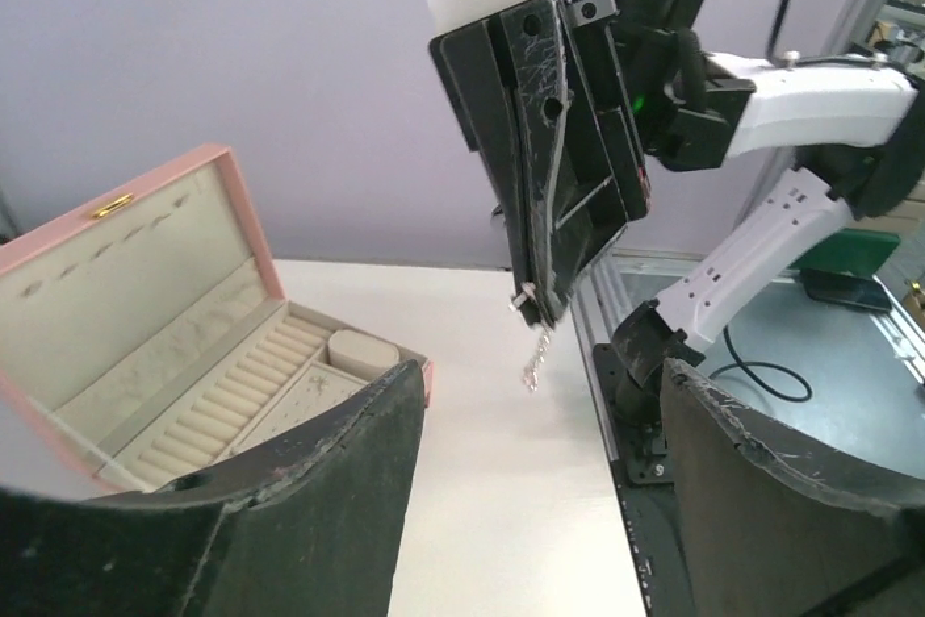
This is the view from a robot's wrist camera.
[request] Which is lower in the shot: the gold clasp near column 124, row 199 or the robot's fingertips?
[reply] The robot's fingertips are lower in the shot.
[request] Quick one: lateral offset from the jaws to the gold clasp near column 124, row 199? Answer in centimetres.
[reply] 30.6 cm left, approximately.
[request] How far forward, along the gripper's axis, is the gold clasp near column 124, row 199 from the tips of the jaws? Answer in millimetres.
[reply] 237 mm ahead.
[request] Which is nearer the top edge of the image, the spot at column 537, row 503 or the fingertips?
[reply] The fingertips are nearer the top of the image than the spot at column 537, row 503.
